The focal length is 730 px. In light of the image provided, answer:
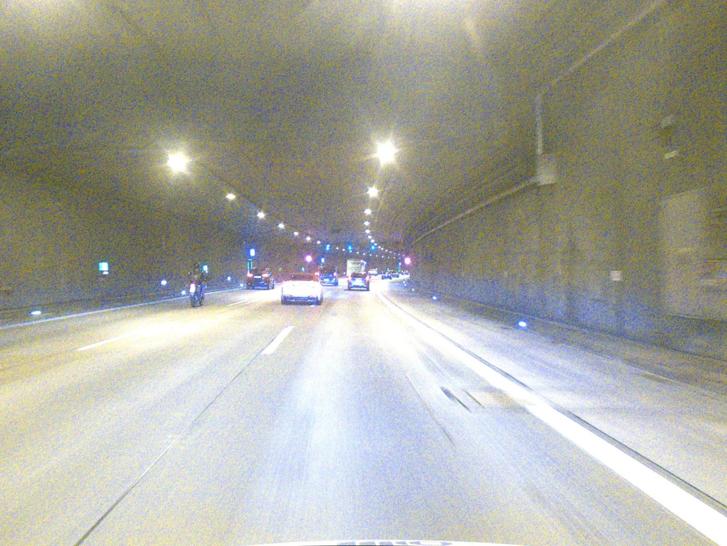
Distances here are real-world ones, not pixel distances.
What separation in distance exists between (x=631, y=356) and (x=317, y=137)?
38.0ft

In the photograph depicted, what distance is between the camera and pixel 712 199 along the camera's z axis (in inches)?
468

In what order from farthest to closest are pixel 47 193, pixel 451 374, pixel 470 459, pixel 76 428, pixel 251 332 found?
pixel 47 193
pixel 251 332
pixel 451 374
pixel 76 428
pixel 470 459

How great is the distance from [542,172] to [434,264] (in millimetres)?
30322

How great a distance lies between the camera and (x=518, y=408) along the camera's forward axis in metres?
8.43

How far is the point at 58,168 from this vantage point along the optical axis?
24481 mm

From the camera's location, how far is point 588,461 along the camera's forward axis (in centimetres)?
607

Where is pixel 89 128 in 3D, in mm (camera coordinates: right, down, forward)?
(-7948, -3971, 21172)

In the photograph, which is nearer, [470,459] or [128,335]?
[470,459]

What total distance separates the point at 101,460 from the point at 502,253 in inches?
903

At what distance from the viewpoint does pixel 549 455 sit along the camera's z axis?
20.3 feet

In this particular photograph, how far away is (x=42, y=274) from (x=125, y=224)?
9743 millimetres

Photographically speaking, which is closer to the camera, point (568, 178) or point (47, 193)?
point (568, 178)

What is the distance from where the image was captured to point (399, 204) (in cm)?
4164

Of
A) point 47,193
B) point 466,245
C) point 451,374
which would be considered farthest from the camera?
point 466,245

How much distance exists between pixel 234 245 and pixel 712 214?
54402 millimetres

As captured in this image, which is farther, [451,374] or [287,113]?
[287,113]

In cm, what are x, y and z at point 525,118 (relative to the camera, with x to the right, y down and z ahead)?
(473, -429, 2141)

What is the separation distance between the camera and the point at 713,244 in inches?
467

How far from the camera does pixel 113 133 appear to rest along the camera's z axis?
2123cm

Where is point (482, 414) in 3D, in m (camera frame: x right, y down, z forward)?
(1.30, 1.46, 8.00)

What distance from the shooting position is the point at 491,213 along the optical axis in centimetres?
2937

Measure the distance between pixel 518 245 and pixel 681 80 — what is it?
12165mm
